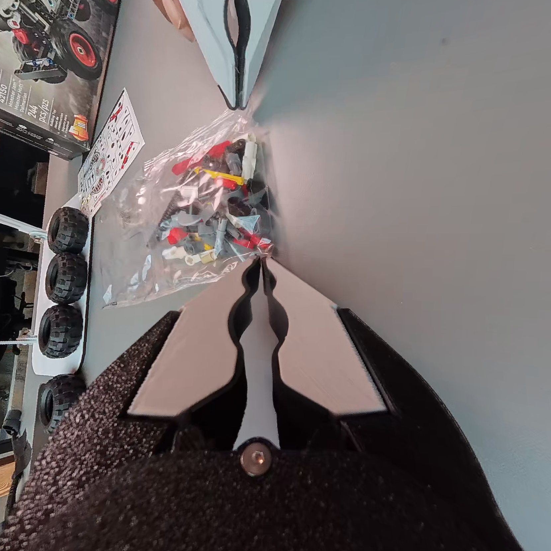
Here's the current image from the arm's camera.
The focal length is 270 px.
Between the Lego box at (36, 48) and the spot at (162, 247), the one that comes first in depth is the spot at (162, 247).
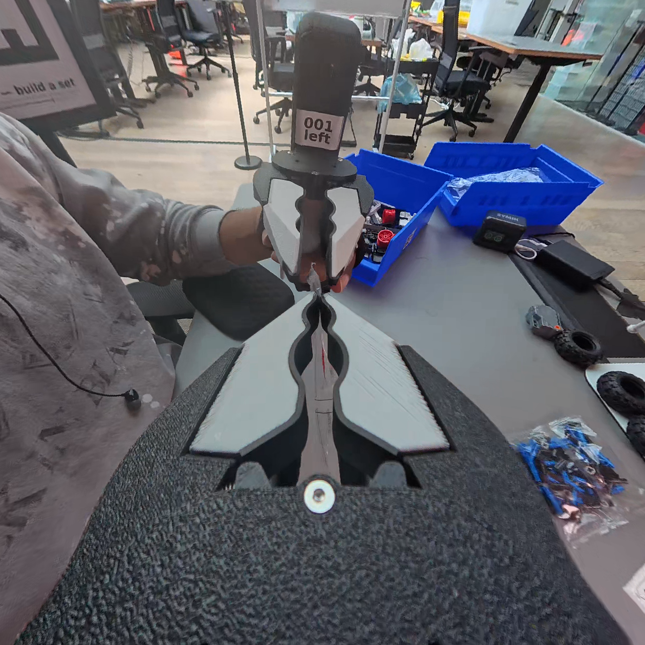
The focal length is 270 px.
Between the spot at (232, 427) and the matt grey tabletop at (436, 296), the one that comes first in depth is the spot at (232, 427).
